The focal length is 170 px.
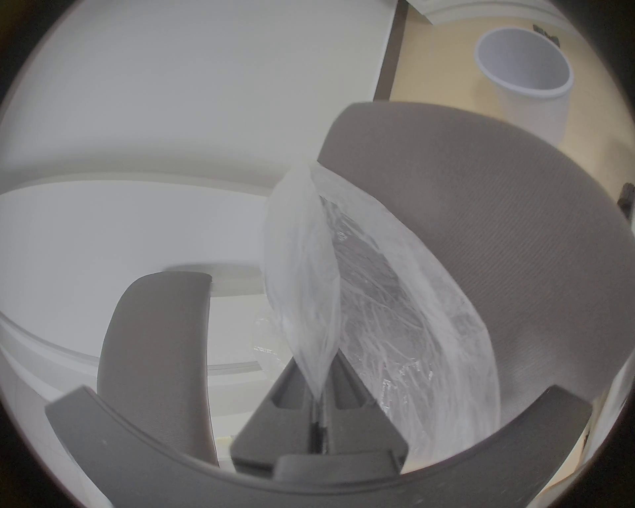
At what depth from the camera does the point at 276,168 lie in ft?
1.890

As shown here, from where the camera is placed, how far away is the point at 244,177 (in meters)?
0.541

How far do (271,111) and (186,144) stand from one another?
0.305 meters

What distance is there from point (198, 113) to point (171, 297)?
550 millimetres

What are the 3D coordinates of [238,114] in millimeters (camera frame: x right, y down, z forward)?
(-260, -460, 434)

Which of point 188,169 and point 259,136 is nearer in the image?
point 188,169

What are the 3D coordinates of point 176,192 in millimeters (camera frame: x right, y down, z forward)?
(-270, -118, 260)

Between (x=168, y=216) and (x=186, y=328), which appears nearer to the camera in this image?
(x=186, y=328)

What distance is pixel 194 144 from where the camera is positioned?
41.7 cm

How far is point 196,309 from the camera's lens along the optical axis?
0.896 ft

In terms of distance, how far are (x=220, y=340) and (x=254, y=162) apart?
0.584m

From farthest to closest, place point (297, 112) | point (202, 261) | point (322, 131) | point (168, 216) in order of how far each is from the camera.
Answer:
point (322, 131) > point (297, 112) > point (202, 261) > point (168, 216)

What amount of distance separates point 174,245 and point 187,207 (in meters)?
0.088

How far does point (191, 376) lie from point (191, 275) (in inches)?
7.77

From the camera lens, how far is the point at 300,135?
0.554 metres

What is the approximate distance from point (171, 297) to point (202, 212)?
0.179 metres

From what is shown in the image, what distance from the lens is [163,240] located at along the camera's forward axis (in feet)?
0.924

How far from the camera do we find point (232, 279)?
0.380 metres

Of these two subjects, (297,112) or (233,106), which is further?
(297,112)

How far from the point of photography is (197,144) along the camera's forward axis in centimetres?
42.2

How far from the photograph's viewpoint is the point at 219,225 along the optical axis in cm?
32.7

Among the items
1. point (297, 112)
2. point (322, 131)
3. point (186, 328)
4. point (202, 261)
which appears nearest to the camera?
point (186, 328)

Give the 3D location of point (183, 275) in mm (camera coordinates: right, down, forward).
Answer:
(-282, 46, 303)
